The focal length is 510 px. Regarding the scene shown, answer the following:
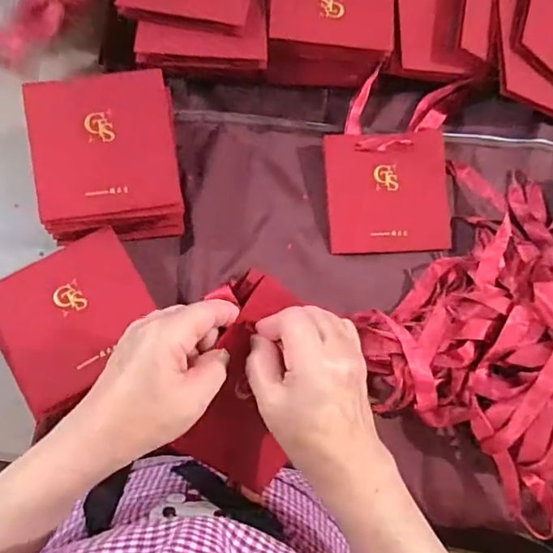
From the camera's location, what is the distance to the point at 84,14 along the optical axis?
575mm

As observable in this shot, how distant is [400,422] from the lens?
1.792 feet

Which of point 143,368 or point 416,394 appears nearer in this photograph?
point 143,368

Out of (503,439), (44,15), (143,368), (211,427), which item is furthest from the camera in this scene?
(44,15)

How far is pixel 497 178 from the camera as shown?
63.2 cm

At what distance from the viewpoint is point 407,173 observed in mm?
596

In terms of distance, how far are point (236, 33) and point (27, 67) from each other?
253 millimetres

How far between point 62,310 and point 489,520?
482 millimetres

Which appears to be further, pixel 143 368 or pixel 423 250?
pixel 423 250

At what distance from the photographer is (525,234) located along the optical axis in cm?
59.9

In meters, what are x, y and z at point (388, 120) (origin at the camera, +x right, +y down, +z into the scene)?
(0.137, -0.191, 0.625)

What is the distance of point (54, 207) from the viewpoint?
0.501 meters

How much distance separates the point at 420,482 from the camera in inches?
20.96

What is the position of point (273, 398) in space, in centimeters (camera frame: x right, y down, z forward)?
(-0.2, 7.7, 32.3)

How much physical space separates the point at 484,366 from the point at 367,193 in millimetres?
227

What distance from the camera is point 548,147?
0.647 meters

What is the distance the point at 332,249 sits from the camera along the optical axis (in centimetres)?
58.1

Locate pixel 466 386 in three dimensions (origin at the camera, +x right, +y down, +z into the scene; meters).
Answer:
(0.193, 0.112, 0.523)

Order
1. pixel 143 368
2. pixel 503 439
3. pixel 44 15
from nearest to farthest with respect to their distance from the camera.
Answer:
1. pixel 143 368
2. pixel 503 439
3. pixel 44 15

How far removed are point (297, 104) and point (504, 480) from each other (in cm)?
48.1

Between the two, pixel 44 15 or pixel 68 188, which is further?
pixel 44 15

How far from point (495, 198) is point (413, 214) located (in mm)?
104

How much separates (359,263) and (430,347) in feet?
0.409
